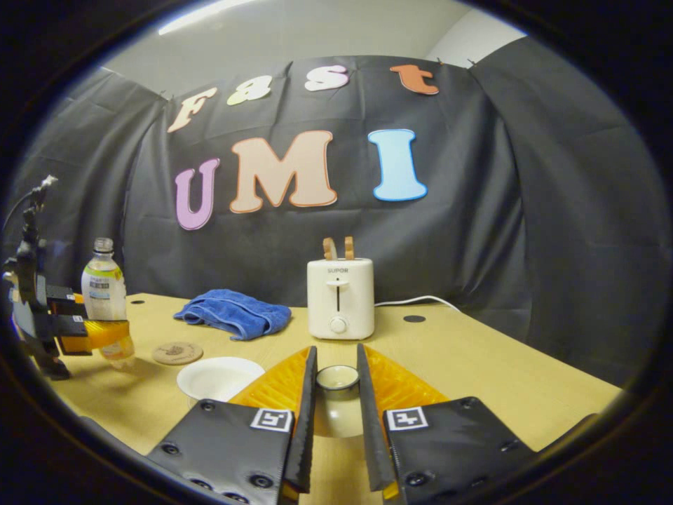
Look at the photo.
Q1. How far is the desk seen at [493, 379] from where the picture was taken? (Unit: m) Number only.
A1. 0.204

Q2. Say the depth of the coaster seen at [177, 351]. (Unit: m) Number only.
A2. 0.296

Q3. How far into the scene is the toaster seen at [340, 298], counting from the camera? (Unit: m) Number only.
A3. 0.428

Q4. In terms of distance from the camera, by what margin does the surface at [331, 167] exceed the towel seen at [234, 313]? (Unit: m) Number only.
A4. 0.277

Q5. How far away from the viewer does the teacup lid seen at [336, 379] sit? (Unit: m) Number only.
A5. 0.113

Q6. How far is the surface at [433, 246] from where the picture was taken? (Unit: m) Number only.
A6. 0.680

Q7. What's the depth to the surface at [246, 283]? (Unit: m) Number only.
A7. 0.800

